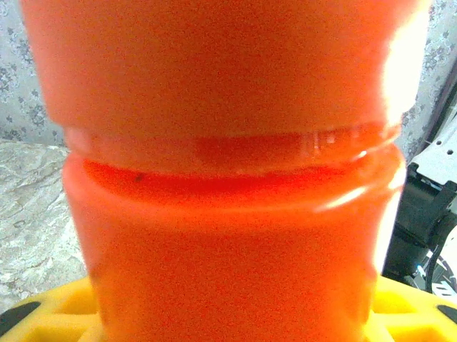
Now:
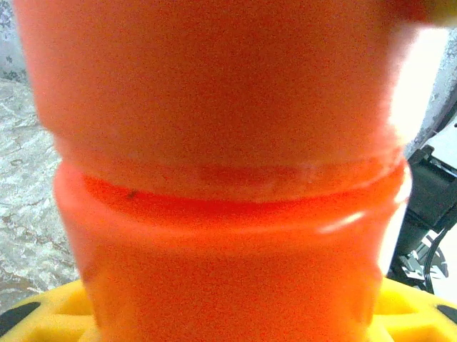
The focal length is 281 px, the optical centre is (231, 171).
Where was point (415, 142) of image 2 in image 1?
[409, 152]
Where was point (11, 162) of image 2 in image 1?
[14, 224]
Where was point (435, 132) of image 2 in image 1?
[426, 142]
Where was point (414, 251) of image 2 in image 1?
[419, 270]
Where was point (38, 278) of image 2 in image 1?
out of view
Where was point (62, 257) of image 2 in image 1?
hidden
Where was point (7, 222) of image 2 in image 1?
[11, 288]
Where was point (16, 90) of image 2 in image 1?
[16, 150]
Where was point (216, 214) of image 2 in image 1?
moved
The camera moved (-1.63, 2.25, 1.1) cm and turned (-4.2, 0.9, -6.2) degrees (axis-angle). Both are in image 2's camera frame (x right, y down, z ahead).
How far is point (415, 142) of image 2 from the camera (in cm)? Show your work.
Same point in image 1: (409, 152)
Lens distortion: small
With the camera's turn undone = (409, 152) rotated by (4.2, -0.9, 6.2) degrees = (406, 151)
Shift in x = 406 - 415 = -9 px, too small to triangulate
Depth ≈ 67.8 cm
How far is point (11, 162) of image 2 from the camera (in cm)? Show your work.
Same point in image 1: (14, 224)
Lens distortion: small
With the camera's turn undone = (14, 224) rotated by (4.2, -0.9, 6.2) degrees = (5, 180)
Shift in y = 180 - 162 = 18 px
Pixels from centre = 180 - 171 = 9 px
Depth = (focal length * move down - pixels from centre * move ahead) / shift = (281 * 2.25 - 9 * 1.1) / 18 = (632.25 - 9.9) / 18 = 622.35 / 18 = 34.6 cm
